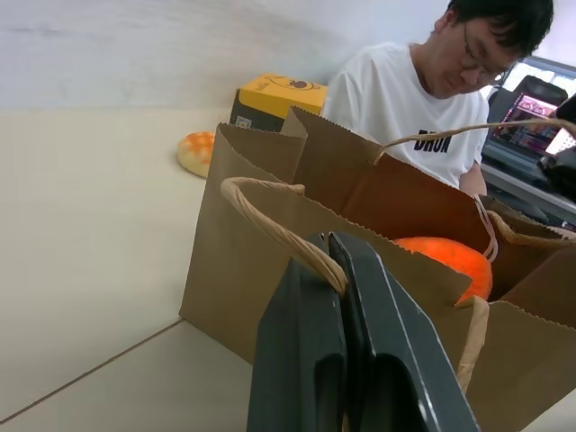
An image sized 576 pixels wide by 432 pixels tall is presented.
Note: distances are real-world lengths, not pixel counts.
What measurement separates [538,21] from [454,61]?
6.19 inches

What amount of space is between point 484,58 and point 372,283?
81.4 centimetres

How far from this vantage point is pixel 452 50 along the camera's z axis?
746mm

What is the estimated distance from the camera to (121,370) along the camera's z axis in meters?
0.222

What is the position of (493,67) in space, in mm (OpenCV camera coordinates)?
(420, -304, 715)

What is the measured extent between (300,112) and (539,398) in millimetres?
227

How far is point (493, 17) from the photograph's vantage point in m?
0.660

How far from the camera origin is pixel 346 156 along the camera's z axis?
28.3cm

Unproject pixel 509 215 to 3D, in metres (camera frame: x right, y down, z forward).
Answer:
(0.160, -0.001, 0.253)

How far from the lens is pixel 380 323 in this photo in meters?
0.061

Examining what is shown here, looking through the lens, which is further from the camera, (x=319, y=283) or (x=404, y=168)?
(x=404, y=168)

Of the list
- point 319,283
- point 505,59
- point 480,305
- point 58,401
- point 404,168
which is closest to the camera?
point 319,283

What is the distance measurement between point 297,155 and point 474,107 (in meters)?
0.822

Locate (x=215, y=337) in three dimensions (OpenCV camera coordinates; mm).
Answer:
(-50, 84, 246)

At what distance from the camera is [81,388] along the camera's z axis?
0.205 m

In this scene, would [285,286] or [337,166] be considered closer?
[285,286]

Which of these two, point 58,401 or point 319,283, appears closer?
point 319,283

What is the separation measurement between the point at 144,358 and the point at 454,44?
31.97 inches

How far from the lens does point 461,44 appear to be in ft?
2.380

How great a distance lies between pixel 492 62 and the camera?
70.3 centimetres

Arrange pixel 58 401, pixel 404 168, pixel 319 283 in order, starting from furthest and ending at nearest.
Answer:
1. pixel 404 168
2. pixel 58 401
3. pixel 319 283

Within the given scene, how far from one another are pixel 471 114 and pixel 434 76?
0.526 feet

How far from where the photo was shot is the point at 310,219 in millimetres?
151
